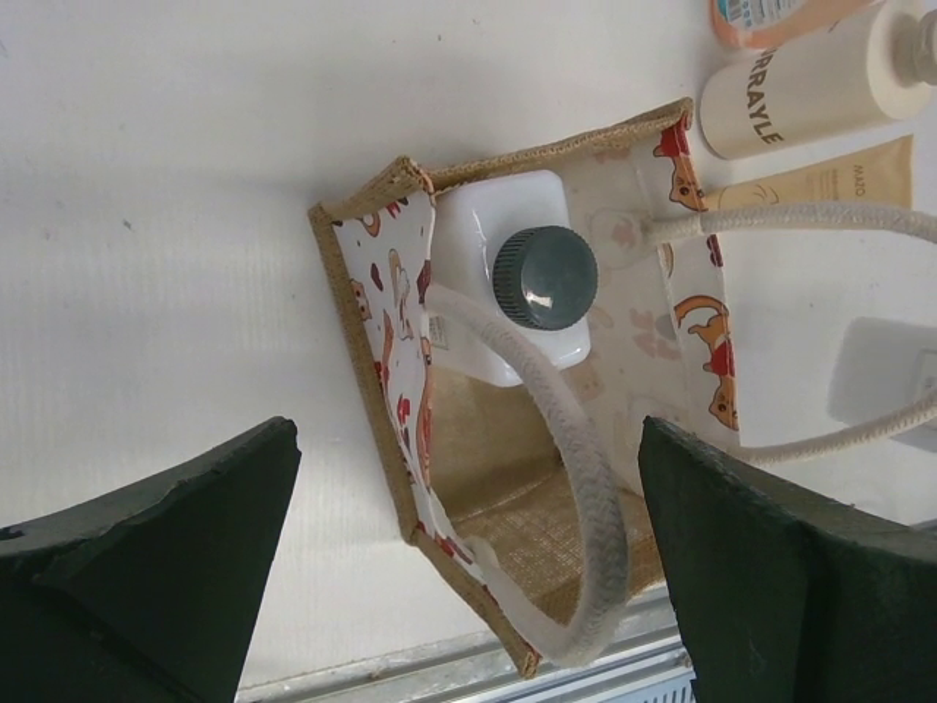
With a tolerance of 10 millimetres, is the gripper pointed at the dark grey cap near (545, 274)?
A. No
B. Yes
Answer: A. No
How far ahead of the fingertips, along the gripper's axis, is the bag near (516, 486)?
A. 213 millimetres
B. 429 millimetres
C. 106 millimetres
Answer: C. 106 millimetres
In gripper-forward terms, how far away is the white bottle near (857, 73) from the tips?
A. 527 millimetres
B. 2214 millimetres
C. 1080 millimetres
D. 257 millimetres
Answer: D. 257 millimetres
Which side would I find the white bottle near (857, 73) on relative to my fingers, left or right?
A. right
B. left
Answer: A. right
What lateral offset do the fingertips have to make up to be aligned with the white loop handle near (571, 645)?
A. left: 25 millimetres
B. right: 25 millimetres
Answer: B. right: 25 millimetres
